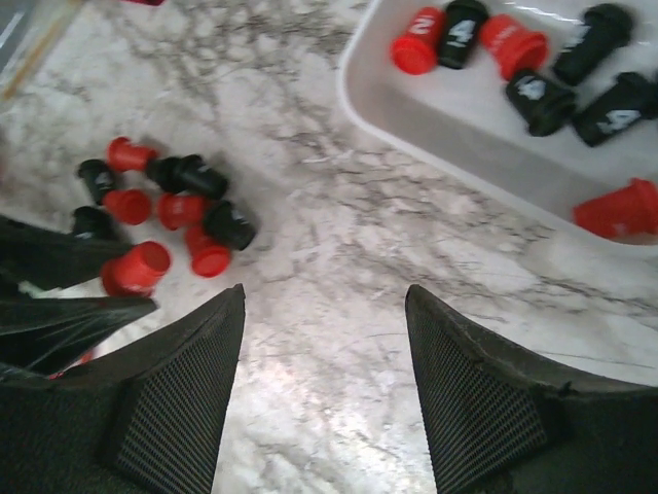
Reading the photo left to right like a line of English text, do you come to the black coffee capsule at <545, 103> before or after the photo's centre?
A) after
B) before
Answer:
A
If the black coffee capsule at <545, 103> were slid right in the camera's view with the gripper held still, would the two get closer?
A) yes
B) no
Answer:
B
